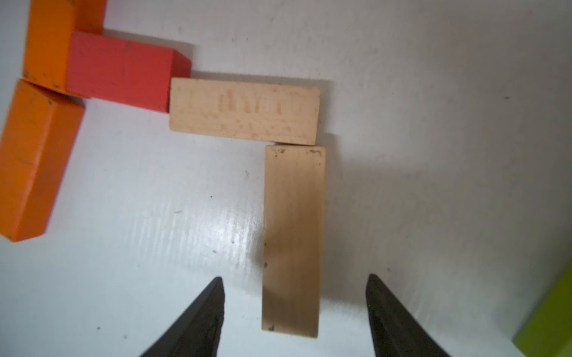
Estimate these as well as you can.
### Is the arm lined up on the pale plank at pixel (292, 241), give or take 5 cm? Answer yes or no.
Yes.

### how far is the pale plank at pixel (292, 241) in front of gripper along the direction its pointing
Approximately 0.8 cm.

